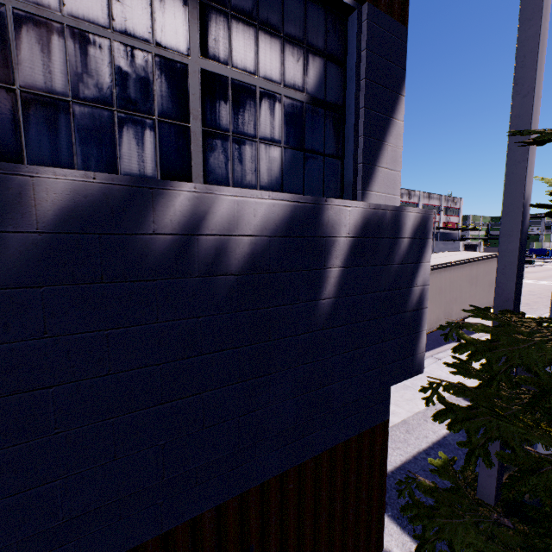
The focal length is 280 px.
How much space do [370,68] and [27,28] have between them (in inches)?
83.4

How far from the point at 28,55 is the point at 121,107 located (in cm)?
38

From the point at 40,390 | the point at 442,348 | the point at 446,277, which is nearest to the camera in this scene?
the point at 40,390

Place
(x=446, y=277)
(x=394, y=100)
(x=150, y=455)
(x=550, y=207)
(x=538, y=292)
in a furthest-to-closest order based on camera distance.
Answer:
(x=538, y=292) → (x=446, y=277) → (x=394, y=100) → (x=550, y=207) → (x=150, y=455)

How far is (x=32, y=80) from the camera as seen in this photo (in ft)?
4.14

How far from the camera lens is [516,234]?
109 inches

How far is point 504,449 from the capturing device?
10.1 feet

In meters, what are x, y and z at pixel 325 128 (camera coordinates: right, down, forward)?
(0.39, -1.14, 2.15)

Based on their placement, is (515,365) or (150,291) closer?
(150,291)

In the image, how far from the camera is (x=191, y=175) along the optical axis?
65.4 inches

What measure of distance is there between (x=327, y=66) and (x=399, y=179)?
3.55 feet

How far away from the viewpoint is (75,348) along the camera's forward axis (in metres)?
1.17

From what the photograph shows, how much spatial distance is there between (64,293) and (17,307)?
0.15 m

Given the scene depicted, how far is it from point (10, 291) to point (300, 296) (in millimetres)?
1362

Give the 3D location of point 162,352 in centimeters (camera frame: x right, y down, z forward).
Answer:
(-56, 37, 135)

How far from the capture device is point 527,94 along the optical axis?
2637mm

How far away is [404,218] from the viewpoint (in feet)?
7.29

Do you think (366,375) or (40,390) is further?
(366,375)

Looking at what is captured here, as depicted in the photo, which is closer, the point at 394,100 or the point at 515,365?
the point at 515,365

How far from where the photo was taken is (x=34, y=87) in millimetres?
1269

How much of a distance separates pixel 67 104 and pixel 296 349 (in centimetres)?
179

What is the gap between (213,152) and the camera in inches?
67.6

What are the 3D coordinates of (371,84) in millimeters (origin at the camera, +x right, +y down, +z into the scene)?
(747, -1498, 2164)
